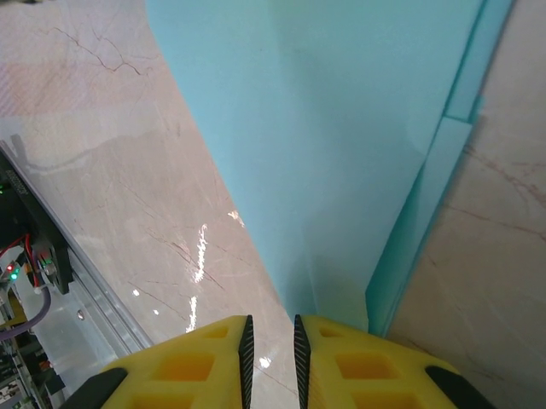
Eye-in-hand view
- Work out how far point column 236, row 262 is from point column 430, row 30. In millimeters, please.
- 83 millimetres
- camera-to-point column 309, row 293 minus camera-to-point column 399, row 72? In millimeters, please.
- 33 millimetres
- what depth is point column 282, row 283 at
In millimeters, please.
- 97 millimetres
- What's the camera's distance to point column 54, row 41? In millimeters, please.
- 160 millimetres
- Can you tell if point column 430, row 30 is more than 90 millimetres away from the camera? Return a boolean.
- false
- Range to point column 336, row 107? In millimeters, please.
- 68 millimetres
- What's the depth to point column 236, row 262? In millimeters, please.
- 111 millimetres
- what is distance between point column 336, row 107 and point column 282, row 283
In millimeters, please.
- 53 millimetres
